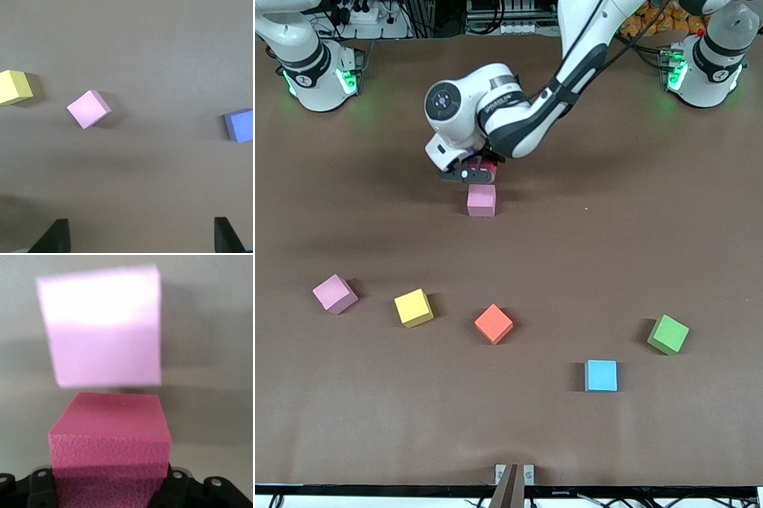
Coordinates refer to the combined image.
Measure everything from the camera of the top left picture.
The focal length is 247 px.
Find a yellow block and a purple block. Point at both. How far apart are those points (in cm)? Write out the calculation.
Yellow block: at (6, 87), depth ≈ 51.4 cm
Purple block: at (243, 125), depth ≈ 52.1 cm
Gap across the image ≈ 50.5 cm
Depth gap = 52.1 - 51.4 = 0.7 cm
Distance = sqrt(gap across the image^2 + depth gap^2) = sqrt(50.5^2 + 0.7^2) = 50.5 cm
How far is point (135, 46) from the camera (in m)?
0.558
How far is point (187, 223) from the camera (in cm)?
61.8
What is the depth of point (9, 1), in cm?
54.8
